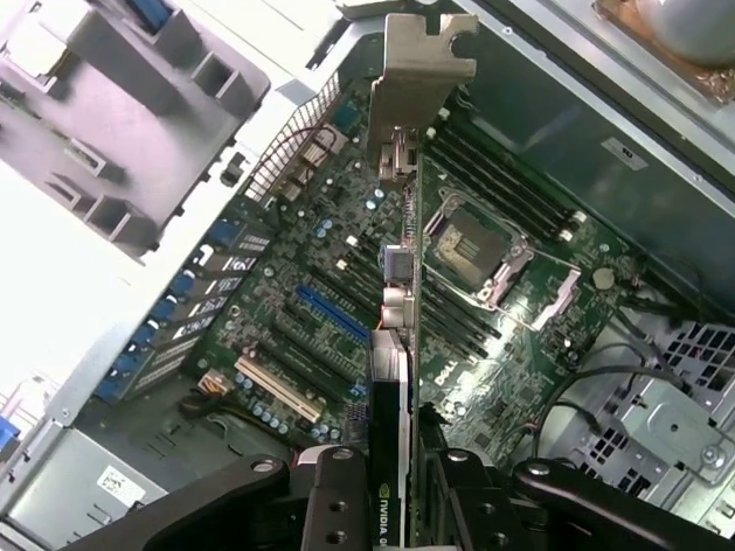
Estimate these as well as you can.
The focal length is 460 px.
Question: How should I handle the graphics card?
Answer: Hold it by its edges or bracket, and avoid touching the circuitry or the gold contacts.

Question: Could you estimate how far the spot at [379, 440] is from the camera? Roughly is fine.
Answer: Approx. 127 mm

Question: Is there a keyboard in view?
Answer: No, there is no keyboard in view.

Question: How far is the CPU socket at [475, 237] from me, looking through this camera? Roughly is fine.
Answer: Approx. 405 mm

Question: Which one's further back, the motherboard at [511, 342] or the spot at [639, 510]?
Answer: The motherboard at [511, 342]

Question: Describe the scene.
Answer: A black gripper holds an NVIDIA card with a metal bracket above an open computer case. Inside the case is a green circuit board with a processor socket, long black memory slots, and a row of expansion slots including a blue one. Cables and perforated metal panels are visible around the board.

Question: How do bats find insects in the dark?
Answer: Many bats use echolocation, making high-pitched calls and listening for the echoes.

